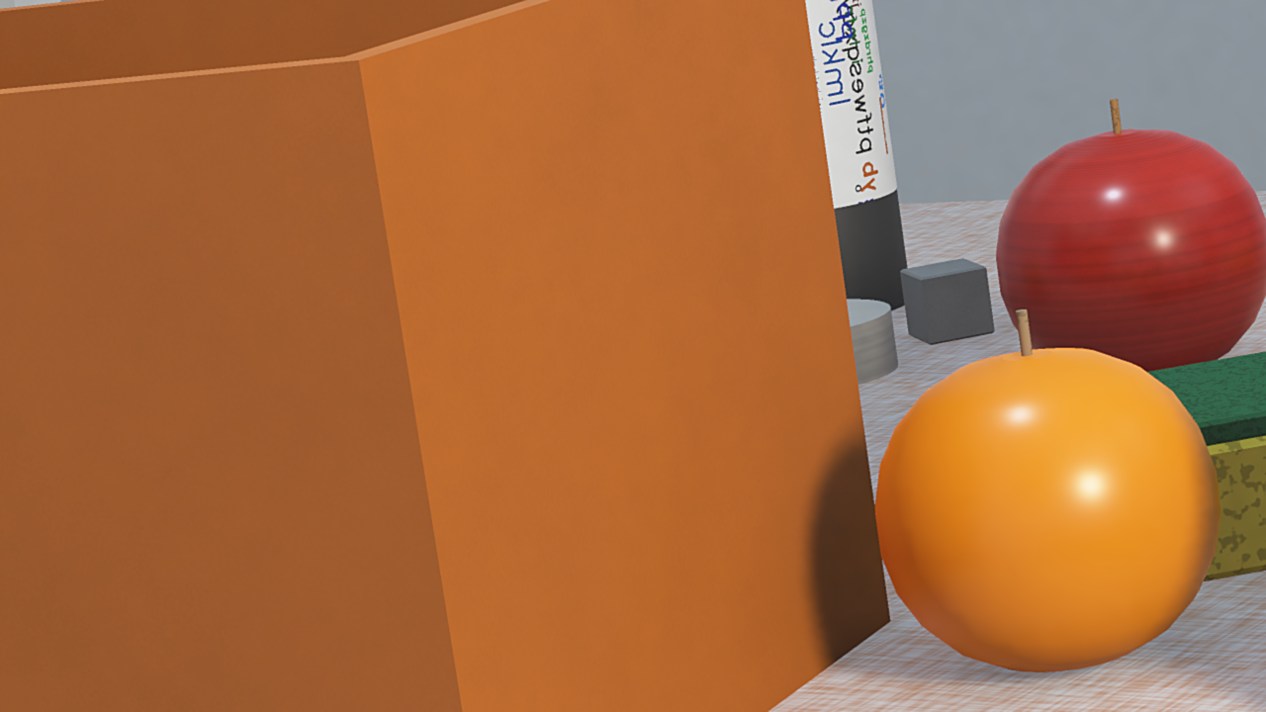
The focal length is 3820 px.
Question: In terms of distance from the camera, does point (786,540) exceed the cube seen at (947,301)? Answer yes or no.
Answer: No.

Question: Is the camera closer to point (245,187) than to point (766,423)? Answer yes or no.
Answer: Yes.

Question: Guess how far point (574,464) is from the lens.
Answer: 78.9 centimeters.

